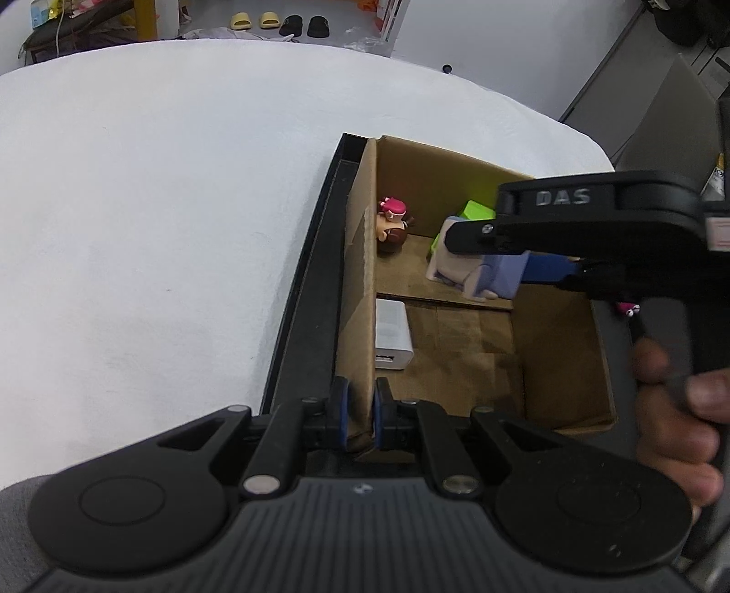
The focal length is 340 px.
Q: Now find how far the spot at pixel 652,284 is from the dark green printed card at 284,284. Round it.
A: can't see any dark green printed card
